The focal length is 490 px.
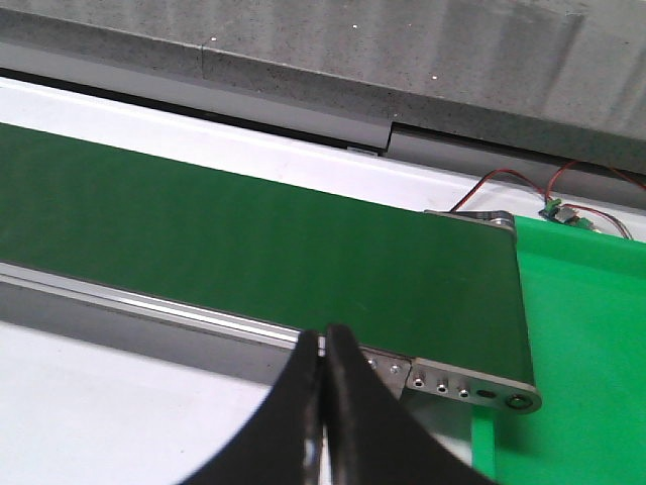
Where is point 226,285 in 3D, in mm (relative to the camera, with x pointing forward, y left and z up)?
(332, 68, -36)

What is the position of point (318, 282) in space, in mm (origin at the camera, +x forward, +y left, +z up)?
(344, 6, -35)

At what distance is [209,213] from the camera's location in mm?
381

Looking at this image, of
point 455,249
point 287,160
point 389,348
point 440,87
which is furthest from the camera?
point 287,160

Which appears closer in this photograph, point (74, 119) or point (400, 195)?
point (400, 195)

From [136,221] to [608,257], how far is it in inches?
16.27

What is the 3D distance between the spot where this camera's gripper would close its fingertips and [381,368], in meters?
0.203

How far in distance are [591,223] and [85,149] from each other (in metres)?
0.485

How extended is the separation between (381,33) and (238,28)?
17.3 centimetres

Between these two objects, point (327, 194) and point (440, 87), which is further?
point (440, 87)

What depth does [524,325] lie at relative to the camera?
333mm

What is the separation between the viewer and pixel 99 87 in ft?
1.990

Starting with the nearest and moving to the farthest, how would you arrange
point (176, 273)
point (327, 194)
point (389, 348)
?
point (389, 348)
point (176, 273)
point (327, 194)

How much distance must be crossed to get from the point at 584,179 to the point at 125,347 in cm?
48.2

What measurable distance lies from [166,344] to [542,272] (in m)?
0.336

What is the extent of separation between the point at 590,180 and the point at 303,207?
1.103 feet

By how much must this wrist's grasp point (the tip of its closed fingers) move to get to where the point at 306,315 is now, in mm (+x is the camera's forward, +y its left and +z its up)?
(205, 14, -23)

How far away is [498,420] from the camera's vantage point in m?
0.348

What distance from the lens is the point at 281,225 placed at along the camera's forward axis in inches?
15.00

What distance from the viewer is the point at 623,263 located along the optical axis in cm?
46.1

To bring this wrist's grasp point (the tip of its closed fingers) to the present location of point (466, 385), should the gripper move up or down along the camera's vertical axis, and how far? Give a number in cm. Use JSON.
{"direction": "down", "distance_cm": 6.1}

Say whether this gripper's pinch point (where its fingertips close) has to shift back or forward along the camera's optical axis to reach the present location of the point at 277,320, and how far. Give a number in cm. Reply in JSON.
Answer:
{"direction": "forward", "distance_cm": 20.0}

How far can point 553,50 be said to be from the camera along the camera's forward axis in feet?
2.074

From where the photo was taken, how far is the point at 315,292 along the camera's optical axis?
0.337m

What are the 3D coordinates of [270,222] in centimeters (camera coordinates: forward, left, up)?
(38.2, 4.4, 0.7)

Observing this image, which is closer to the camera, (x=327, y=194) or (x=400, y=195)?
(x=327, y=194)

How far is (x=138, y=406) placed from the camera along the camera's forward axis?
0.333 meters
